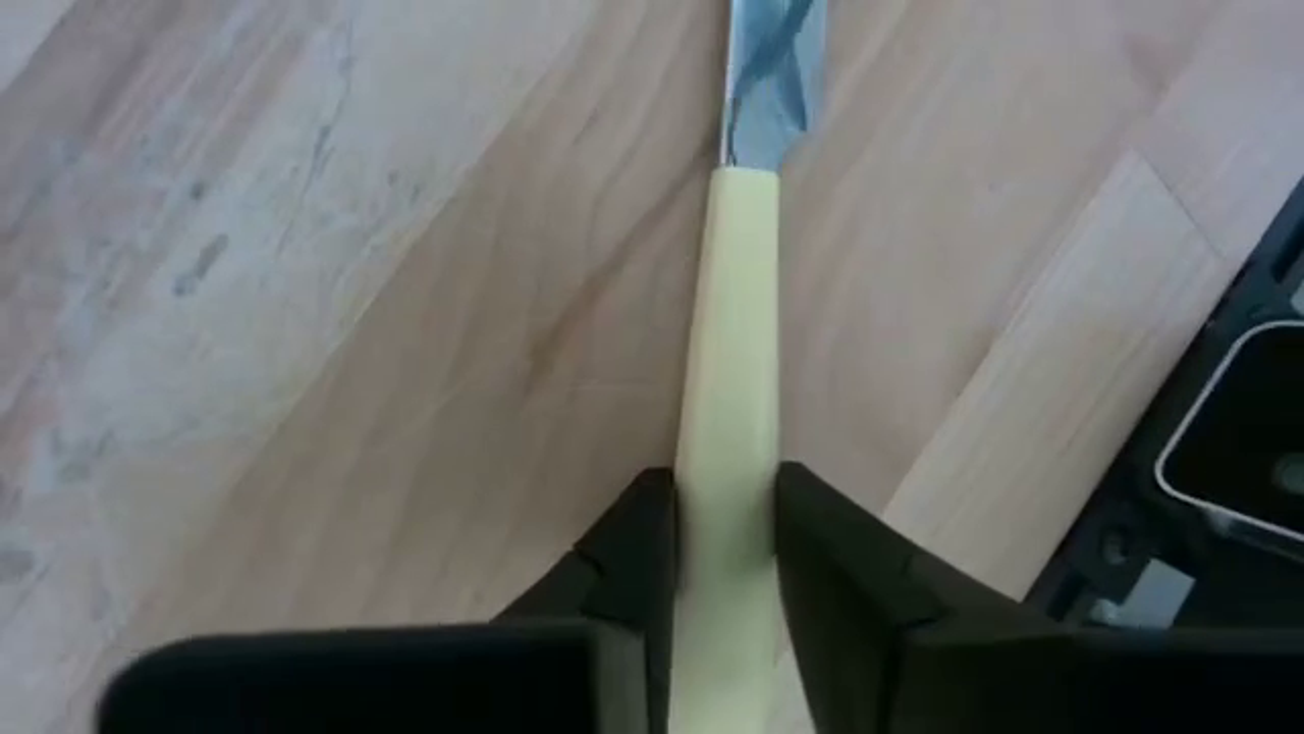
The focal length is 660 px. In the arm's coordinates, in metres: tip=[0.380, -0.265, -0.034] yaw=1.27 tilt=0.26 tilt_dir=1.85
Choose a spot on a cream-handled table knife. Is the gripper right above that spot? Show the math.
Cream-handled table knife: pixel (726, 461)
Going straight down, the gripper lands at: (718, 488)
Error right in the image ~ 0.000 m
Error up in the image ~ 0.007 m
Image right, in the arm's axes = (cos(yaw), sin(yaw)) = (cos(1.27), sin(1.27)) = (0.296, 0.955)
Image up, in the arm's axes = (-sin(yaw), cos(yaw)) = (-0.955, 0.296)
Move = error right * image right + error up * image up = 0.000 * (0.296, 0.955) + 0.007 * (-0.955, 0.296) = (-0.007, 0.002) m
Target = tip + move = (0.380, -0.265) + (-0.007, 0.002) = (0.373, -0.263) m
Length of the move = sqrt((-0.007)**2 + 0.002**2) = 0.007 m
Lined up (within 0.02 m)? 0.007 < 0.02, so yes
